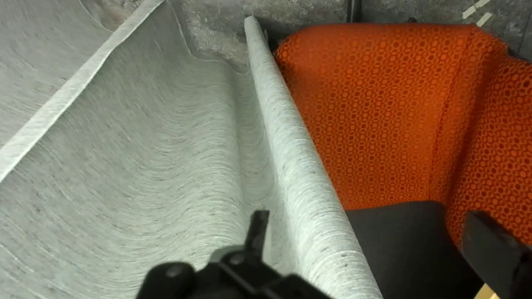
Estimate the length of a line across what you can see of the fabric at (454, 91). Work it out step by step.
Actual span ≈ 40.7 cm
Edge pixels: (433, 200), (468, 26)
Span in the image = √((468 − 433)² + (200 − 26)²) = 177 px
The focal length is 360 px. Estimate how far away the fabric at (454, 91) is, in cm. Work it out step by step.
Distance = focal length × actual span ÷ span in the image = 360 × 40.7 ÷ 177 = 82.8 cm
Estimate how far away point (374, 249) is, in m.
1.01
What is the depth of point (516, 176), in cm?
63.9
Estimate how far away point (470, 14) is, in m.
1.09
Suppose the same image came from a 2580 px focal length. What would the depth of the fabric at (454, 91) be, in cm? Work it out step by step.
Distance = focal length × actual span ÷ span in the image = 2580 × 40.7 ÷ 177 = 593.3 cm
